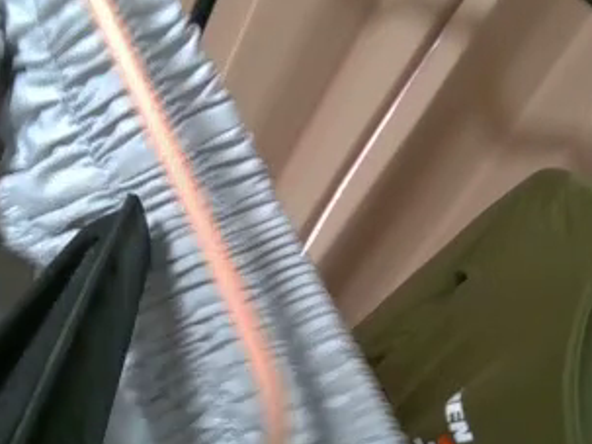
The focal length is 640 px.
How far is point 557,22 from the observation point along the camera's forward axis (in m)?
0.53

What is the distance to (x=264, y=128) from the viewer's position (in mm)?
760

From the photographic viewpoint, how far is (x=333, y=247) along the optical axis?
80.6cm

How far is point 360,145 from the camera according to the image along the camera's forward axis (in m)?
0.73
